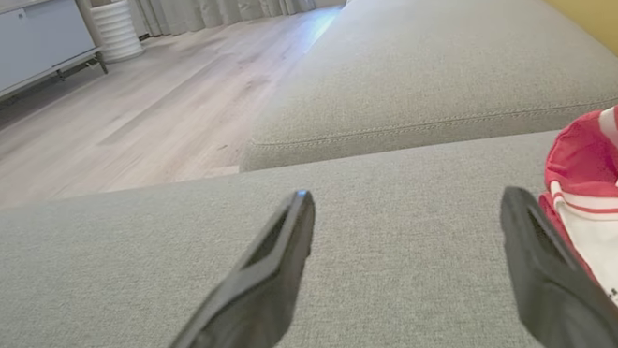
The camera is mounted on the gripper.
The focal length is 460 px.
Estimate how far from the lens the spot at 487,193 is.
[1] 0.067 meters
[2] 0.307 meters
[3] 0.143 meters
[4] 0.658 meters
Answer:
[2]
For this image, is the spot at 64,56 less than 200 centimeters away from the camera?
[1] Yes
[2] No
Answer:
[2]
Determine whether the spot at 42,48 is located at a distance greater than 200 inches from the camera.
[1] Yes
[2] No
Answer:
[2]
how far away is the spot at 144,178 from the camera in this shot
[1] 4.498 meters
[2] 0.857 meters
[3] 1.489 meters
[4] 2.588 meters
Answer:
[3]
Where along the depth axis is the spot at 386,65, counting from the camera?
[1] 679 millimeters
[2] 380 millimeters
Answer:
[1]
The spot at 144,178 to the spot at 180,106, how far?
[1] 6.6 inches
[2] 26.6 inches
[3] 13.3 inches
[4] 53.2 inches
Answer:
[2]
